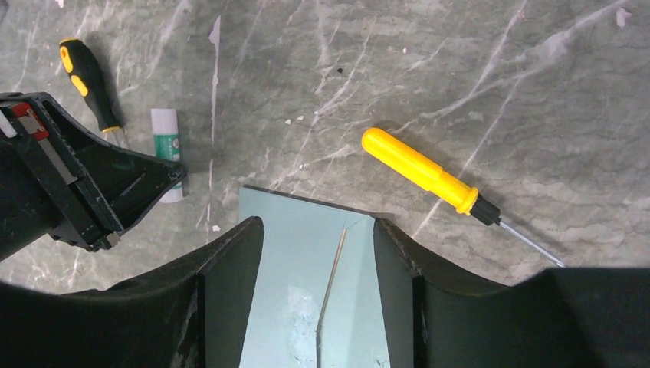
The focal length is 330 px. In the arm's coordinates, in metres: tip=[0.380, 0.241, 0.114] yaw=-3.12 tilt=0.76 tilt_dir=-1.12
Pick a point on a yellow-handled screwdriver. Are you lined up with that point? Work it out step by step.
Yellow-handled screwdriver: pixel (405, 160)
Where the gripper would land if lowered straight down: (376, 183)
Gap right in the image ≈ 0.023 m
Gap up in the image ≈ 0.020 m
Image right, in the arm's axes = (cos(yaw), sin(yaw)) = (cos(-3.12), sin(-3.12)) = (-1.000, -0.022)
Image up, in the arm's axes = (-sin(yaw), cos(yaw)) = (0.022, -1.000)
Move = gap right × image right + gap up × image up = 0.023 × (-1.000, -0.022) + 0.020 × (0.022, -1.000) = (-0.023, -0.021) m
Goal = tip + move = (0.380, 0.241) + (-0.023, -0.021) = (0.357, 0.220) m
Length of the move = √((-0.023)² + (-0.021)²) = 0.031 m
Lined up (within 0.02 m)? 0.031 ≥ 0.02, so no
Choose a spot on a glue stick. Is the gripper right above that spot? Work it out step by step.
Glue stick: pixel (163, 115)
Where the gripper would land if lowered straight down: (376, 183)
Gap right in the image ≈ -0.178 m
Gap up in the image ≈ 0.049 m
Image right, in the arm's axes = (cos(yaw), sin(yaw)) = (cos(-3.12), sin(-3.12)) = (-1.000, -0.022)
Image up, in the arm's axes = (-sin(yaw), cos(yaw)) = (0.022, -1.000)
Move = gap right × image right + gap up × image up = -0.178 × (-1.000, -0.022) + 0.049 × (0.022, -1.000) = (0.179, -0.045) m
Goal = tip + move = (0.380, 0.241) + (0.179, -0.045) = (0.559, 0.196) m
Length of the move = √(0.179² + (-0.045)²) = 0.185 m
Lined up (within 0.02 m)? 0.185 ≥ 0.02, so no
